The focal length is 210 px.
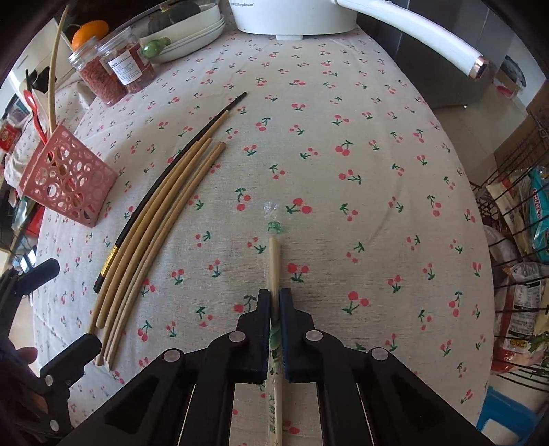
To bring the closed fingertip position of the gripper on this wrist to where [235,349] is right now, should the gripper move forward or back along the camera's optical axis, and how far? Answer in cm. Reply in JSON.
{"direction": "back", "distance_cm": 5.7}

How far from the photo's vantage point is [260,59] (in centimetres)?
20.3

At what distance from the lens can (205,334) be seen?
0.126 metres

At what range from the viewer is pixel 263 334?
8.1 centimetres

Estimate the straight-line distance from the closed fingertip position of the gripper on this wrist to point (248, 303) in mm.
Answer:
19

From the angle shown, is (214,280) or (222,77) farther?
(222,77)

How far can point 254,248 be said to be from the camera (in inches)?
5.48

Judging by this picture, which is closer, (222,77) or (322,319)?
(322,319)

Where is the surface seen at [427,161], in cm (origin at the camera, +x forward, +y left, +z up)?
(14.2, -13.5, 7.1)

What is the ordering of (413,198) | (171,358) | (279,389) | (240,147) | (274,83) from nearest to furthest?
1. (171,358)
2. (279,389)
3. (413,198)
4. (240,147)
5. (274,83)

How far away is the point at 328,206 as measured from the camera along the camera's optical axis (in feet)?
0.464

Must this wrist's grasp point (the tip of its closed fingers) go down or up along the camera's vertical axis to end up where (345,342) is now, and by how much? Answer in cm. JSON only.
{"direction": "down", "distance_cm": 2.6}

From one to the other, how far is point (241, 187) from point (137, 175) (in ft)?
0.388

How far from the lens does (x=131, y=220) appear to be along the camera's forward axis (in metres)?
0.151

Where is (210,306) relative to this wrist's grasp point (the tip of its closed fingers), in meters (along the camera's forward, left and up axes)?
(0.002, 0.045, -0.007)

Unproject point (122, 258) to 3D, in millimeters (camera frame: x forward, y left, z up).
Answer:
(142, 127, -15)

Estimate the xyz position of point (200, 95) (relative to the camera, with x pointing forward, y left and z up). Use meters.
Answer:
(0.193, 0.088, 0.170)

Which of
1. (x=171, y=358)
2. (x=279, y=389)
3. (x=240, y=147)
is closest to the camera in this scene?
(x=171, y=358)

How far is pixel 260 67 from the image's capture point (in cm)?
19.8

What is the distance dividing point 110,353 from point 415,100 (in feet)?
1.337

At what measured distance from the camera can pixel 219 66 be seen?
0.208 meters

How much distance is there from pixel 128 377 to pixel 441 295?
256mm

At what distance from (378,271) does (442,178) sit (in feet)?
0.351

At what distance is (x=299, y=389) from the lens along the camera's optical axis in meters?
0.110

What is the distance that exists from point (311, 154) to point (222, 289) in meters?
0.119

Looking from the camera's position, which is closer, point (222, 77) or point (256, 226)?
point (256, 226)

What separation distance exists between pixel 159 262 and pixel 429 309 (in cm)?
20.0
